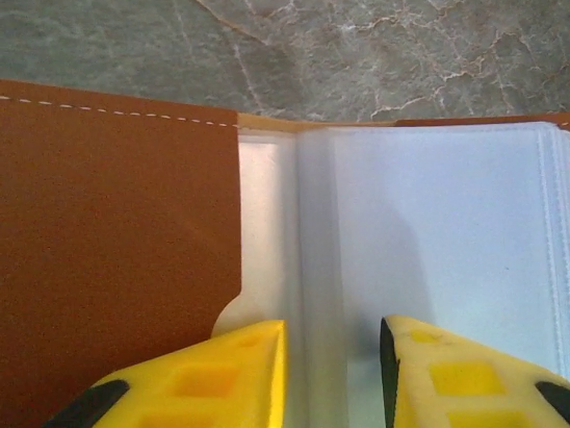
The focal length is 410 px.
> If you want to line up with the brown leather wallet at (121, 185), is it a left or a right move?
Left
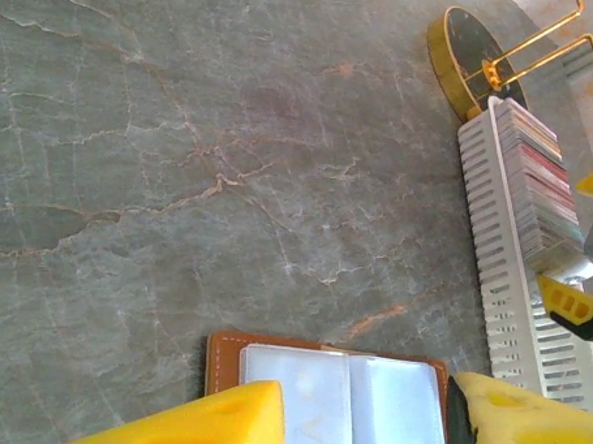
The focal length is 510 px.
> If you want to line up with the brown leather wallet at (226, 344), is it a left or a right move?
Left
